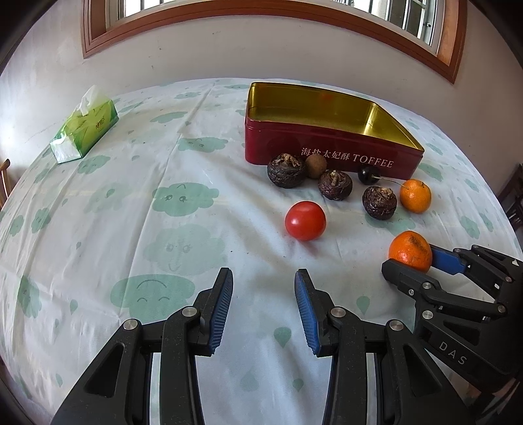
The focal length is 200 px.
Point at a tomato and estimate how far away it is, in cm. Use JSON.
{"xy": [306, 222], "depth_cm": 14.2}
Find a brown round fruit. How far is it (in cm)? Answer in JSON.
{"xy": [380, 202], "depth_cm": 16.6}
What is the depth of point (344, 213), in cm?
17.9
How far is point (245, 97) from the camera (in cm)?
35.6
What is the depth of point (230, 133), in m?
0.26
